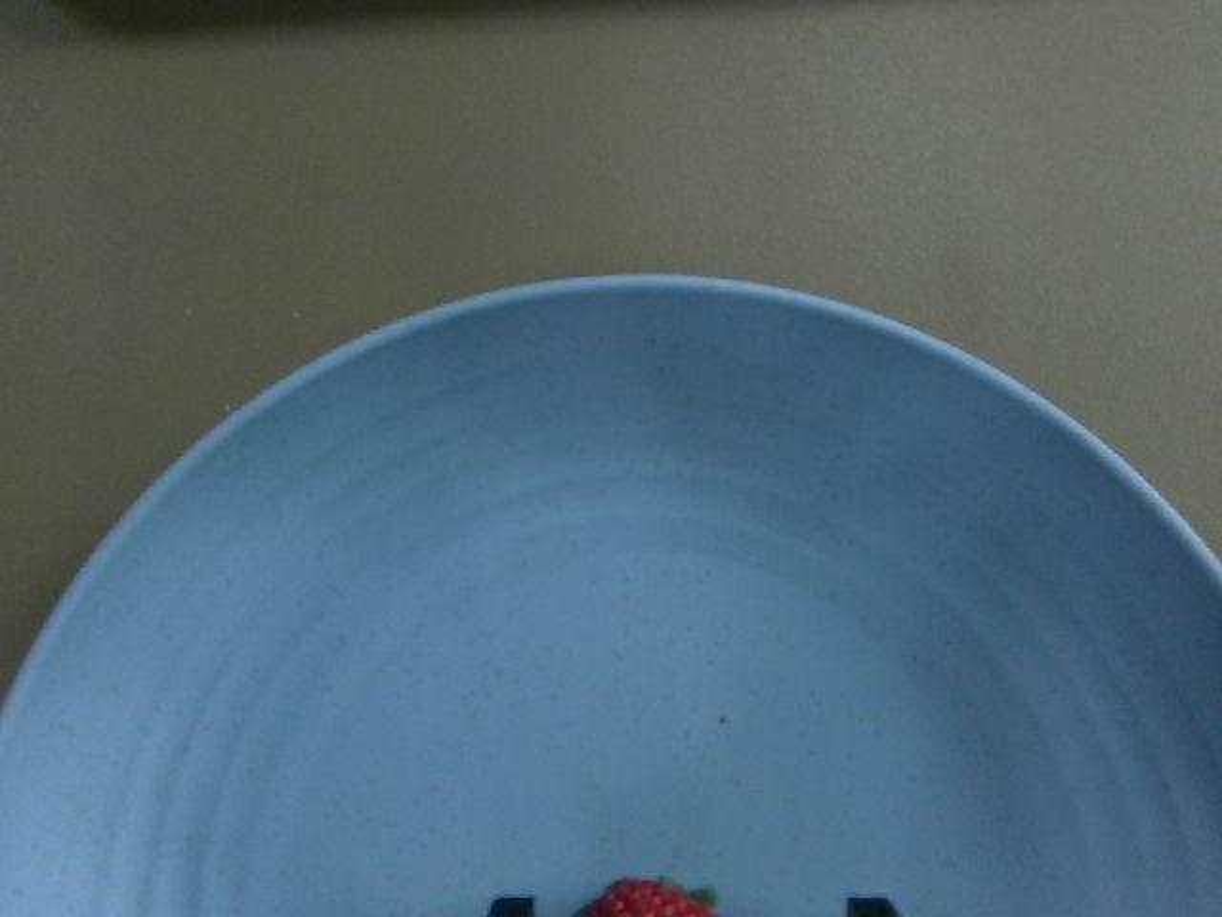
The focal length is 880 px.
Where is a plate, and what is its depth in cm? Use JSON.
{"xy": [579, 583], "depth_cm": 17.1}
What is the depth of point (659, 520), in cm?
17.1
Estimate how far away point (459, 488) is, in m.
0.170
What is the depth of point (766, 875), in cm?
16.1
